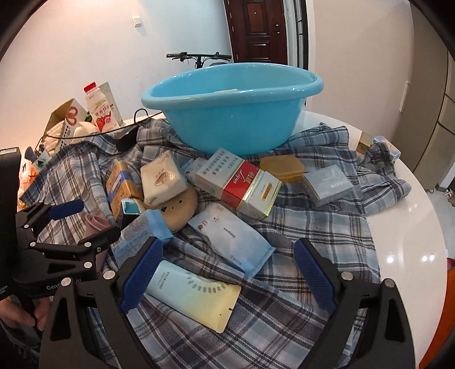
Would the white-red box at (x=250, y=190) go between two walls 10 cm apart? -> Yes.
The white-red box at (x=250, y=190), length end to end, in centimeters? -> 8.8 cm.
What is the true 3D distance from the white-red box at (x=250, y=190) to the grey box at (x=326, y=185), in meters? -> 0.102 m.
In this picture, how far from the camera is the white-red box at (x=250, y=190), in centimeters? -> 18.8 cm.
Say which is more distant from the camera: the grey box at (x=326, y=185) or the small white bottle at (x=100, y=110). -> The small white bottle.
